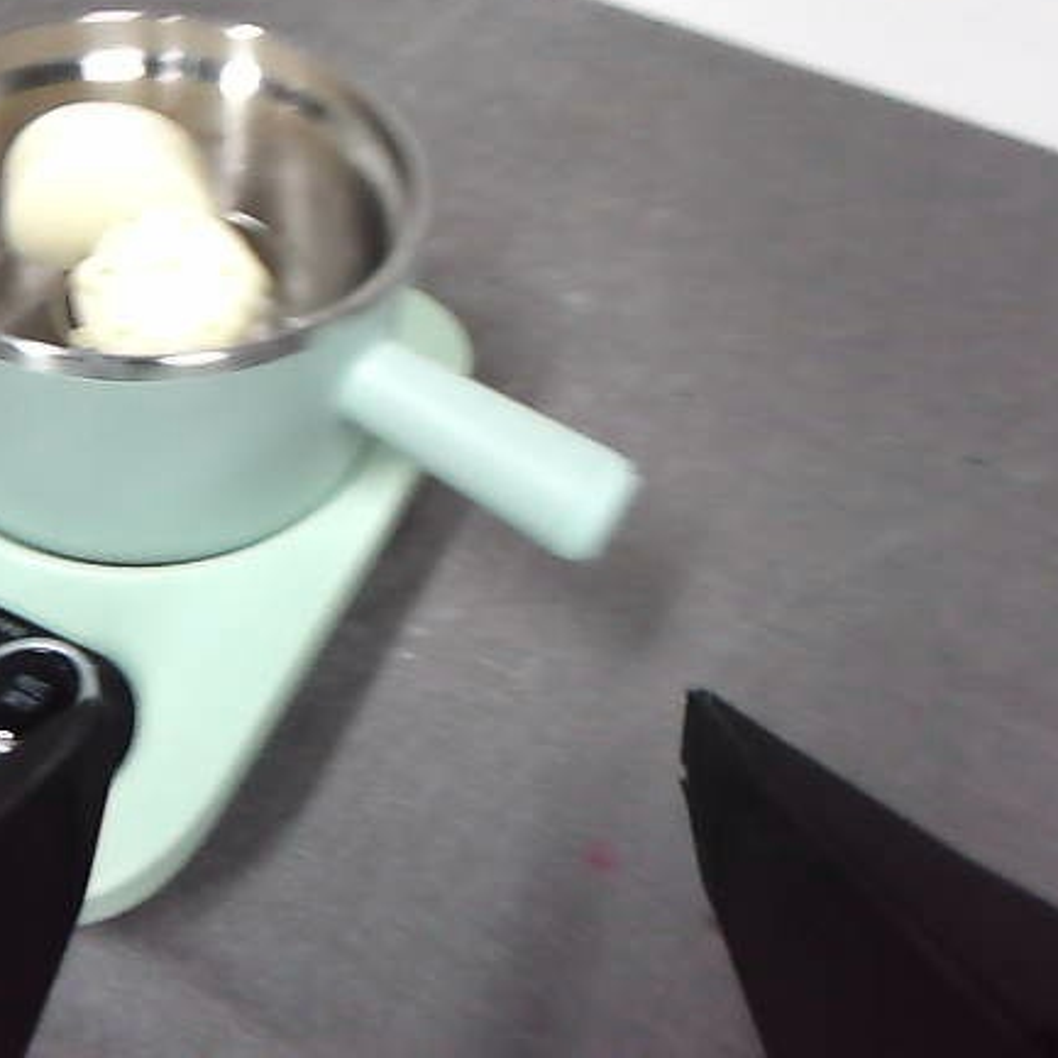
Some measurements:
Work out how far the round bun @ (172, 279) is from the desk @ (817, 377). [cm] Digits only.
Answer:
32.3
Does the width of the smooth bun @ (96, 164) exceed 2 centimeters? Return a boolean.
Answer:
true
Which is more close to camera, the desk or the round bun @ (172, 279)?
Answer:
round bun
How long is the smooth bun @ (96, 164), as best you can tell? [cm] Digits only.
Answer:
6.1
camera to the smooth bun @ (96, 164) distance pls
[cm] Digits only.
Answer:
33.2
